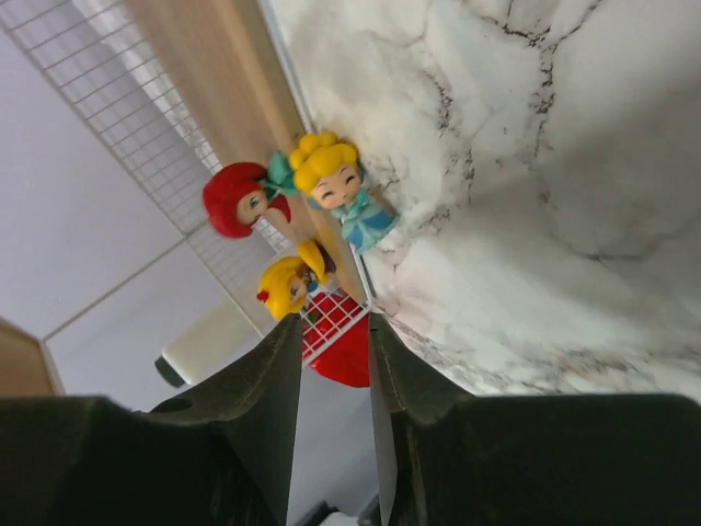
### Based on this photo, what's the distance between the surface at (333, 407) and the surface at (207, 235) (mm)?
319 millimeters

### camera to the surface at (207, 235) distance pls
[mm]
It's about 597 millimeters away.

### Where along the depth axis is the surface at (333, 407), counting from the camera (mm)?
661 millimeters from the camera.

